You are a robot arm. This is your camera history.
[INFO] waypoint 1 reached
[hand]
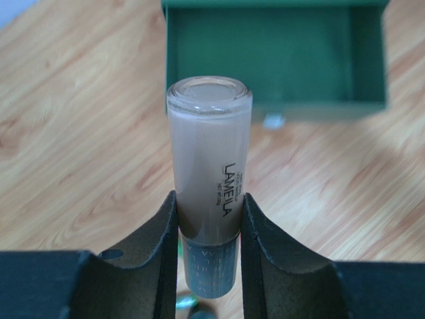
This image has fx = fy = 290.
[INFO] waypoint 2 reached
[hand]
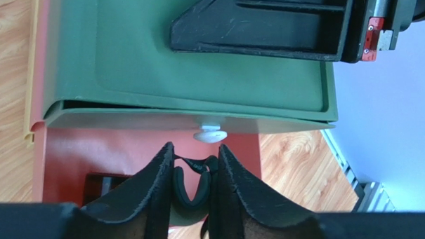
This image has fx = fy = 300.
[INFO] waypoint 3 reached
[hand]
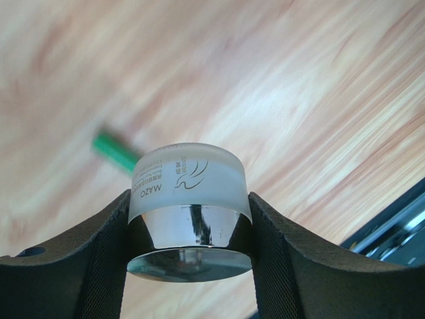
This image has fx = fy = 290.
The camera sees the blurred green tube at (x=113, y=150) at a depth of 10 in.
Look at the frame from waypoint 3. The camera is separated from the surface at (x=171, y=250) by 4 in.
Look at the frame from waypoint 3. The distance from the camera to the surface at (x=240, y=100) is 11 in.
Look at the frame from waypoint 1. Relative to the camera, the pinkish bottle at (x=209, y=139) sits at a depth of 4 in.
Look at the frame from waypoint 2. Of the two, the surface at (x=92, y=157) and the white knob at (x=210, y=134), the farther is the surface at (x=92, y=157).
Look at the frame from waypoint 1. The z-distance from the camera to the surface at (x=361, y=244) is 16 in.
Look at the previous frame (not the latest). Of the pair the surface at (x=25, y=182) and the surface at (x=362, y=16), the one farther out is the surface at (x=25, y=182).
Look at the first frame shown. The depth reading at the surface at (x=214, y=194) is 4 in.
